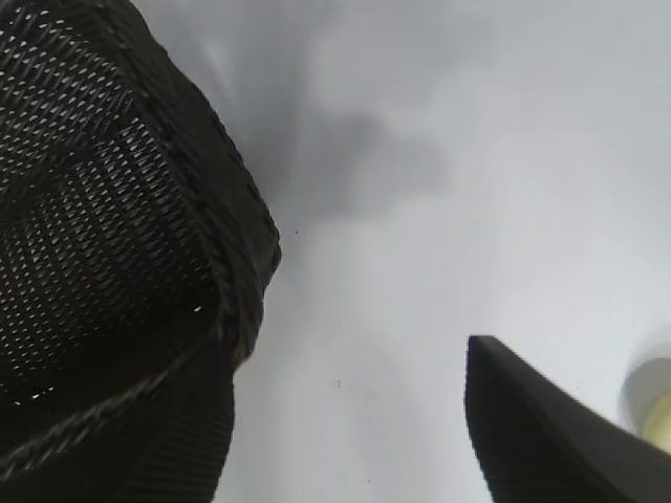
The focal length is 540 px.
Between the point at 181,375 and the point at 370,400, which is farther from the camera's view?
the point at 370,400

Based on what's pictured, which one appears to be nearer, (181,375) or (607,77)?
(181,375)

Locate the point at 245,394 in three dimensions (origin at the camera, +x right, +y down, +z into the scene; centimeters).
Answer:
(-5.6, 9.4, 32.6)

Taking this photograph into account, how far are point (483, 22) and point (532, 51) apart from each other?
3.1cm

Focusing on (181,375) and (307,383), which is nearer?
(181,375)

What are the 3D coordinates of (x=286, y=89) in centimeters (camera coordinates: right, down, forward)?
(-3.2, -9.1, 32.6)

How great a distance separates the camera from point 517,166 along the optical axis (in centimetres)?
29.2

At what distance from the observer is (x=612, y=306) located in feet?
0.92

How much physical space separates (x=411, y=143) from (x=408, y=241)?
0.06 m

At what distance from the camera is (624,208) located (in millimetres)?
279

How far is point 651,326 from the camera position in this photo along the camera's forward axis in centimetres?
27.5

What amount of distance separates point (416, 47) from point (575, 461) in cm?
27.3

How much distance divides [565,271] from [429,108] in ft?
0.38

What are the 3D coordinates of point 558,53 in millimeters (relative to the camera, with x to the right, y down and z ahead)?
(116, -99, 288)

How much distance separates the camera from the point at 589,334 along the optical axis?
28.2 cm

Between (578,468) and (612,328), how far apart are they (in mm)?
237

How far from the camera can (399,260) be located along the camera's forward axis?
0.31 meters

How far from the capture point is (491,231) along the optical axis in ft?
0.97

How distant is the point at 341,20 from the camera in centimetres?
31.9

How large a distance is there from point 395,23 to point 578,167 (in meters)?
0.13

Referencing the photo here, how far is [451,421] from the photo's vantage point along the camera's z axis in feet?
0.98
